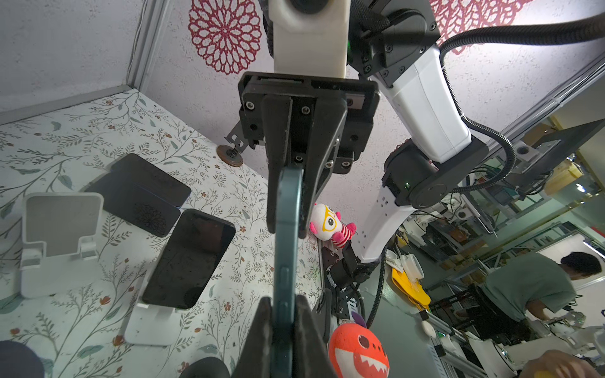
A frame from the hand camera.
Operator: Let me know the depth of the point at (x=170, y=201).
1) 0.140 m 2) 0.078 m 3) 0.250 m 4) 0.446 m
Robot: 4
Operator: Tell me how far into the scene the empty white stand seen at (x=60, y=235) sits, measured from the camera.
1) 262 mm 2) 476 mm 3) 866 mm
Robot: 1
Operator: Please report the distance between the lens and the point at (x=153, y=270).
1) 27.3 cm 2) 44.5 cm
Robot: 1
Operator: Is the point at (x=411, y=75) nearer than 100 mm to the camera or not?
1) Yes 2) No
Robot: 2
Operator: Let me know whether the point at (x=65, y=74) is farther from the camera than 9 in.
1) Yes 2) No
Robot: 1
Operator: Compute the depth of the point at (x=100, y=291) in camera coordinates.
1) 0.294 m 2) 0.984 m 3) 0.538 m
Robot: 1
